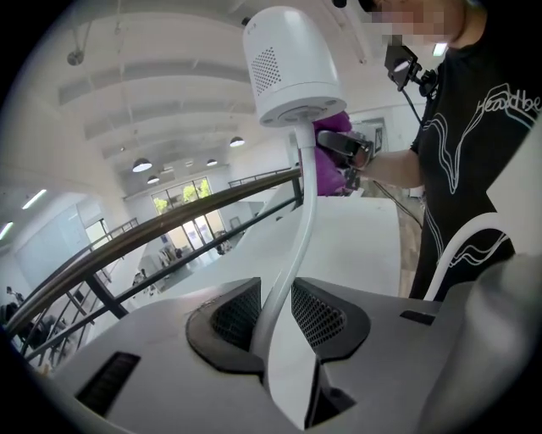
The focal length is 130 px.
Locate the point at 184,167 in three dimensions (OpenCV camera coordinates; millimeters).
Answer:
(-4644, -2471, 5502)

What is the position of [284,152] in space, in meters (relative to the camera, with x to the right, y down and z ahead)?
(0.386, -2.599, 4.902)

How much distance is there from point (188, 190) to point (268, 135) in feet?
17.408

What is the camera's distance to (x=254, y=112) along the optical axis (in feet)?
15.248

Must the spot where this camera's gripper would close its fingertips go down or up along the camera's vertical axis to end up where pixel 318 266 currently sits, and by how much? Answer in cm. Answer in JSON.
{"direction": "down", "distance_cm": 11.7}

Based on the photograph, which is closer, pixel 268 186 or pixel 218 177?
pixel 268 186

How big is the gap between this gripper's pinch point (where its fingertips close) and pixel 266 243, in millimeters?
536

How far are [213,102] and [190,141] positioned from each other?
2390 mm

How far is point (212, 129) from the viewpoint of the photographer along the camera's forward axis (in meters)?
4.652

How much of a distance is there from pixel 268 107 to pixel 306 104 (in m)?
0.027

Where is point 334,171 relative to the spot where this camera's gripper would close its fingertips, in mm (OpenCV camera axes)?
(94, -130, 96)

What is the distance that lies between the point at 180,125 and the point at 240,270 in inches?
224.20

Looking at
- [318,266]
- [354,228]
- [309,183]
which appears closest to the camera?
[309,183]

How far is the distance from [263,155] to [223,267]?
5.903m

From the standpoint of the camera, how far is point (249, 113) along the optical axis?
455.8 centimetres

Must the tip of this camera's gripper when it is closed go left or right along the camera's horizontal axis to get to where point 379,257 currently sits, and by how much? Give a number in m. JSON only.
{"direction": "right", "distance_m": 0.339}

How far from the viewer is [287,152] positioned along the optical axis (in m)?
4.846

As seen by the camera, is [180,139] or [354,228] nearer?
[354,228]

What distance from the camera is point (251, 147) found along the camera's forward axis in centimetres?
577.0

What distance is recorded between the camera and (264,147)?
5.357m

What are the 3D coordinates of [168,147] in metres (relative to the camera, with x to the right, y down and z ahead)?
(-4.602, -2.979, 4.204)

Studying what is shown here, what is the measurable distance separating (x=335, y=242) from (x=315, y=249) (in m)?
0.093

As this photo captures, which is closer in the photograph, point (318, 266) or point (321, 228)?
point (318, 266)

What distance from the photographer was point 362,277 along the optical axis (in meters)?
0.307

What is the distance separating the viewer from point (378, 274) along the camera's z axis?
0.295 metres

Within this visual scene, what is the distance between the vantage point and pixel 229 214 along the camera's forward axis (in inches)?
332.27

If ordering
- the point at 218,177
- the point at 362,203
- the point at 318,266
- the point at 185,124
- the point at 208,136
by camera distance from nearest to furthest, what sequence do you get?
1. the point at 318,266
2. the point at 362,203
3. the point at 185,124
4. the point at 208,136
5. the point at 218,177
